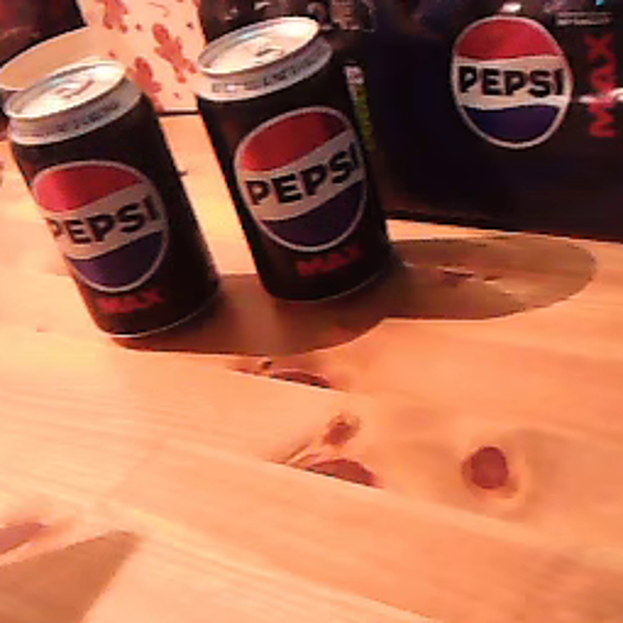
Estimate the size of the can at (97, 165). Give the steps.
Physical size ≈ 12.3 cm
Opposite edges: (54, 72), (174, 326)
Size in the image = sqrt((174 - 54)^2 + (326 - 72)^2) = 281 px
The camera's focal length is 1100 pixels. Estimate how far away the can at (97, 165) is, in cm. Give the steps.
Distance = focal length * physical size / size in the image = 1100 * 12.3 / 281 = 48.1 cm
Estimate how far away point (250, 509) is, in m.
0.41
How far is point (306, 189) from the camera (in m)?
0.47
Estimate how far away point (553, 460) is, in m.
0.39
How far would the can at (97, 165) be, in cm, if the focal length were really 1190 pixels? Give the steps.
Distance = focal length * physical size / size in the image = 1190 * 12.3 / 281 = 52.1 cm
